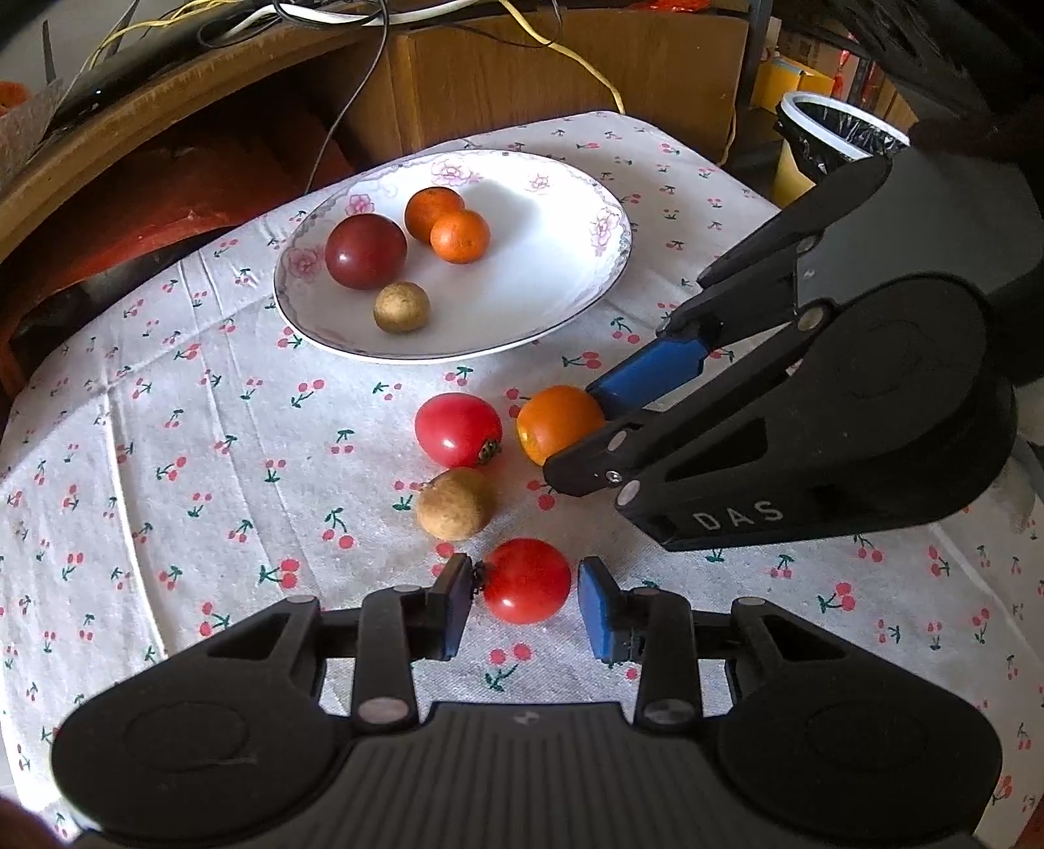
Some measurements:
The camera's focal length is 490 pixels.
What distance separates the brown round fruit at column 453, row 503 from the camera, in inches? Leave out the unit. 6.4
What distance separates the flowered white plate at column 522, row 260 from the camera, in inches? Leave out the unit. 9.7
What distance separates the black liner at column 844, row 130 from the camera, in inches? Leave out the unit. 19.1
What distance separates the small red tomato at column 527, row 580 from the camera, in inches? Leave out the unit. 5.8
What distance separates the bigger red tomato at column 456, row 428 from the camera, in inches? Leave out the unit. 6.9
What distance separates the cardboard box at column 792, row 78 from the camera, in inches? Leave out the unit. 24.4
